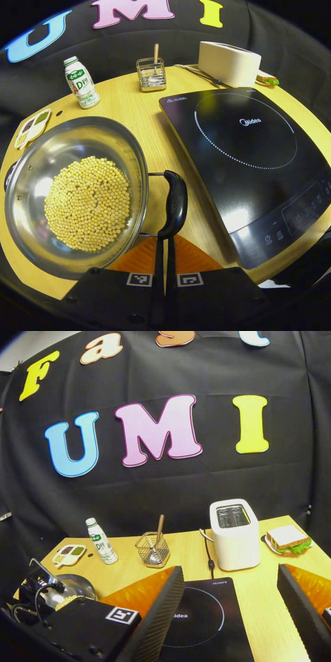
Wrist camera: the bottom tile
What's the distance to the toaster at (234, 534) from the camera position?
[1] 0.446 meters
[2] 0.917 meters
1
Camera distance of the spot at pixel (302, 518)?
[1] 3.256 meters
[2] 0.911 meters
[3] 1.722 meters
2
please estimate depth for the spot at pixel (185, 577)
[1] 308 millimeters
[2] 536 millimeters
2
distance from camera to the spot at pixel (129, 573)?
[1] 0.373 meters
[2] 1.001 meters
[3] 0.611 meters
3
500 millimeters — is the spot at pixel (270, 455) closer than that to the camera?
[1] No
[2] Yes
1
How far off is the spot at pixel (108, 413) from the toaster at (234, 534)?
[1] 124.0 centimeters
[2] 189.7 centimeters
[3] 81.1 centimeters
3
